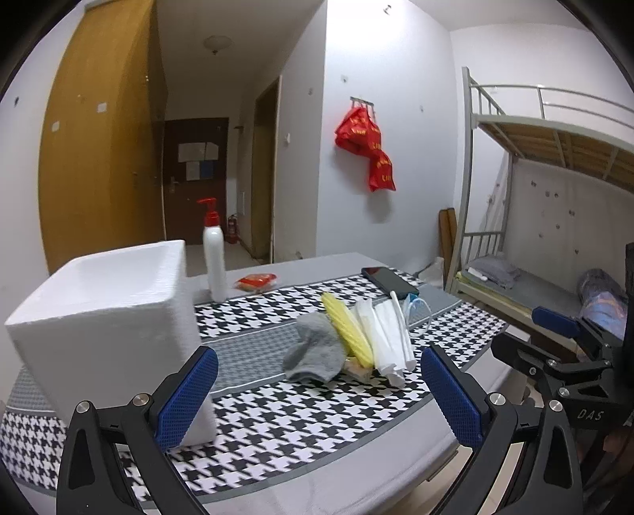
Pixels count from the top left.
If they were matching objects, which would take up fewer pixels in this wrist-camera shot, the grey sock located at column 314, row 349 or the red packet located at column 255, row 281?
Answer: the red packet
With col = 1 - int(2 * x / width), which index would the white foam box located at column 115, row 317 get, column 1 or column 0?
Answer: column 1
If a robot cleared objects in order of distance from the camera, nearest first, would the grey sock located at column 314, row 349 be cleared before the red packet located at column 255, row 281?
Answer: yes
